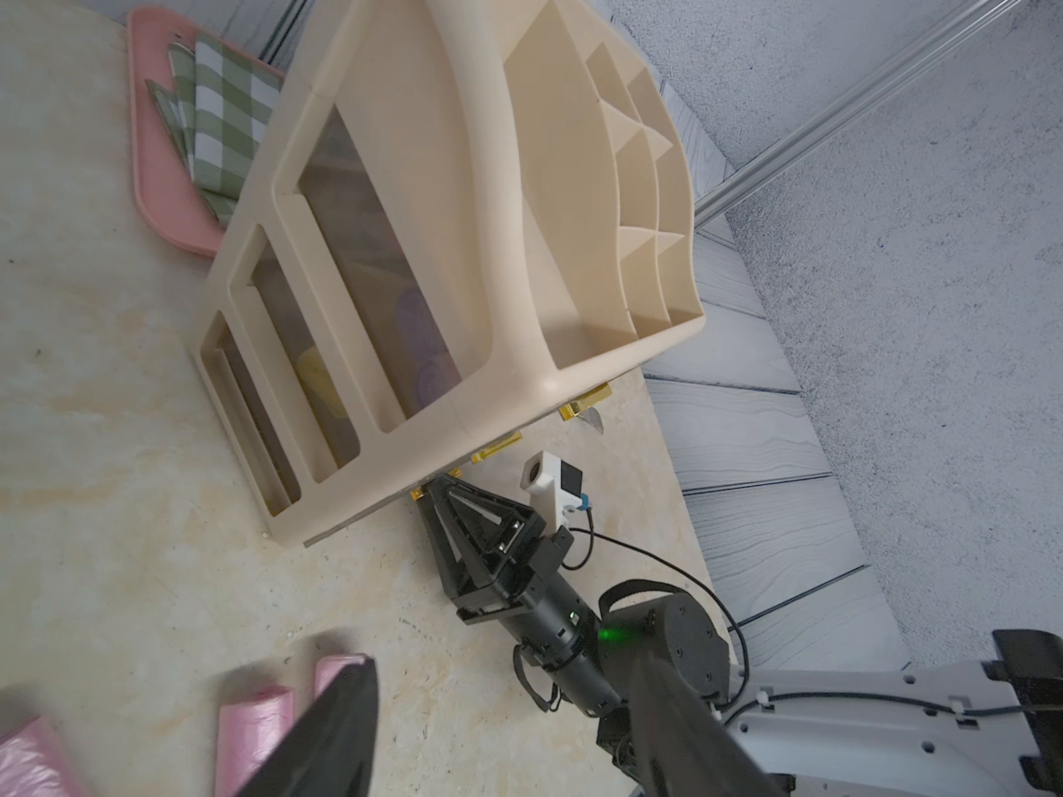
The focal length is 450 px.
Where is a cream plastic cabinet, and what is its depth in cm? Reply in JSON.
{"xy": [495, 207], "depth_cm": 12.3}
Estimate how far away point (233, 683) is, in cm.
26.5
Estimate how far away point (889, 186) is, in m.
0.62
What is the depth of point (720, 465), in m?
0.78
